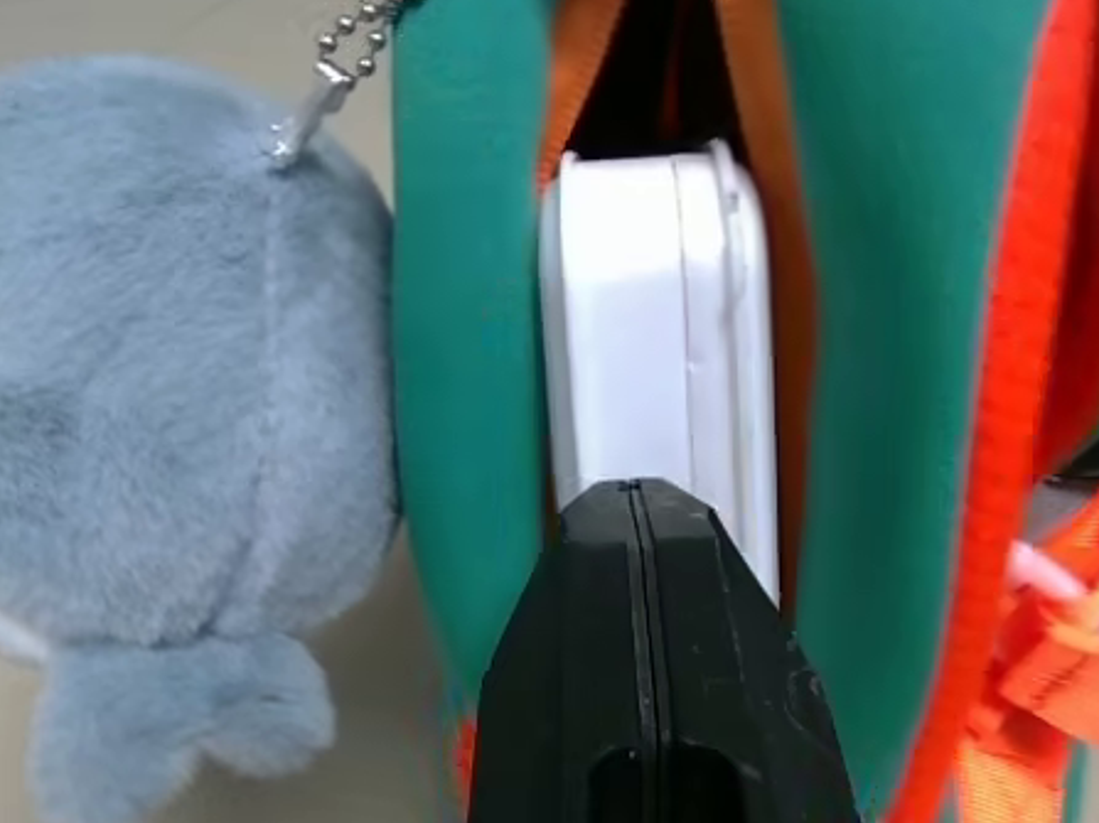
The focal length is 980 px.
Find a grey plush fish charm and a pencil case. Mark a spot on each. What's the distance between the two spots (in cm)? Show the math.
Grey plush fish charm: pixel (92, 499), depth ≈ 12.0 cm
Pencil case: pixel (660, 327), depth ≈ 12.2 cm
Gap in the image plane ≈ 7.3 cm
Depth gap = 12.2 − 12.0 = 0.2 cm
Distance = √(gap in the image plane² + depth gap²) = √(7.3² + 0.2²) = 7.3 cm
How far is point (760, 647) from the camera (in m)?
0.09
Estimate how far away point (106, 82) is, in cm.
12.9
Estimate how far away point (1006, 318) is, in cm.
11.5
